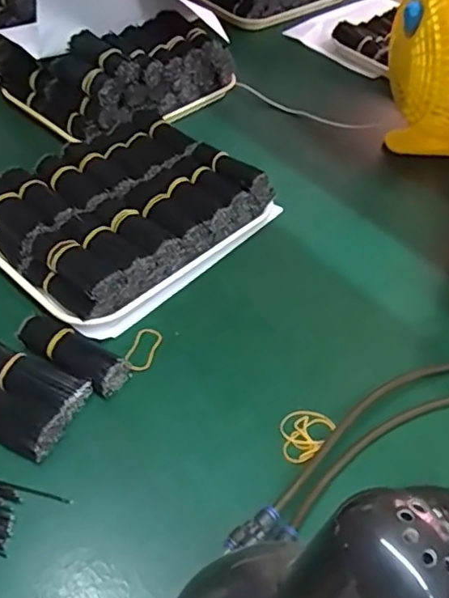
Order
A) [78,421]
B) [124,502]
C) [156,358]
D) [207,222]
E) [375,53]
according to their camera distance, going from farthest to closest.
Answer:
1. [375,53]
2. [207,222]
3. [156,358]
4. [78,421]
5. [124,502]

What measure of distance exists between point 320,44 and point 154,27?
37.5cm

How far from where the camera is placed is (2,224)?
1.918ft

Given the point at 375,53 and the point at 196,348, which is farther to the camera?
the point at 375,53

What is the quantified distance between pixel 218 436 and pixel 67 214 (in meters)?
0.268

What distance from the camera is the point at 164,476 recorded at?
1.493ft

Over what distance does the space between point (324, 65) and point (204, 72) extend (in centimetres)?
28.9

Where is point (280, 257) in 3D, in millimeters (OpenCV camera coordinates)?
(63, -47, 639)

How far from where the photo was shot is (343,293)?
61.8cm

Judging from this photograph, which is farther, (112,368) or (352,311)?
(352,311)

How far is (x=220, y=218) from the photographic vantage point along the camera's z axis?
0.602 m

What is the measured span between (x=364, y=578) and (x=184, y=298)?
41.6 centimetres

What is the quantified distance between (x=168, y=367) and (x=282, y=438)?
12.4 centimetres

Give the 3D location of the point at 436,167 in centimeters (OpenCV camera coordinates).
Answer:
(29.7, -18.4, 79.3)

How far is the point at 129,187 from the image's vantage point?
0.609 m

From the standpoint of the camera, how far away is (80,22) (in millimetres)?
703

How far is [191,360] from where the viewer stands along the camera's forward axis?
53.5 centimetres

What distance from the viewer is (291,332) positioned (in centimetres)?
57.3

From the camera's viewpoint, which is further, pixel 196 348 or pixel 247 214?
pixel 247 214

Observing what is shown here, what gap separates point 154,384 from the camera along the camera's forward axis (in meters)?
0.513

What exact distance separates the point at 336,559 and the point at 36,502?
301 millimetres

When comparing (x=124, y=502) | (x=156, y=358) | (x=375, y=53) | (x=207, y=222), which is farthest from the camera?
(x=375, y=53)

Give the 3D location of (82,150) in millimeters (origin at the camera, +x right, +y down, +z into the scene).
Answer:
(-164, -172, 652)
